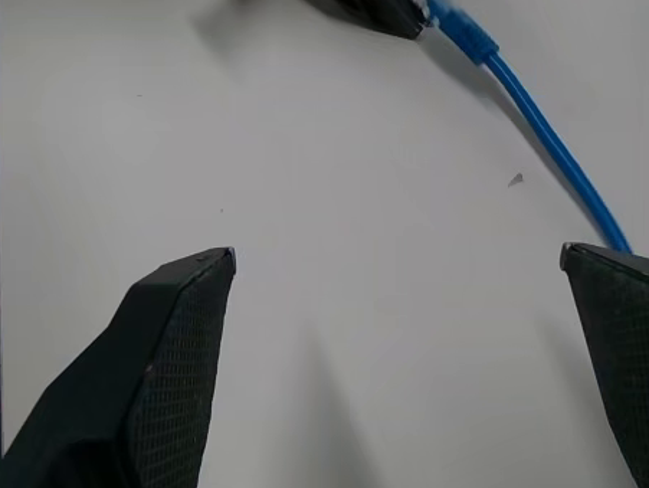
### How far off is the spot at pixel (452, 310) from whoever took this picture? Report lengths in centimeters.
about 16.9 centimeters

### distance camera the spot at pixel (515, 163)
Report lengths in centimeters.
about 19.1 centimeters

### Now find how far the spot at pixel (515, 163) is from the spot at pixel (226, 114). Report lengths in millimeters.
about 107 millimeters

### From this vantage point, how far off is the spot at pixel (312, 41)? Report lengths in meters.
about 0.228 meters

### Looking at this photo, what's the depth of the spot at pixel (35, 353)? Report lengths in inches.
about 7.1 inches

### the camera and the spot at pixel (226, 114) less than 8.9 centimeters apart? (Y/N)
N

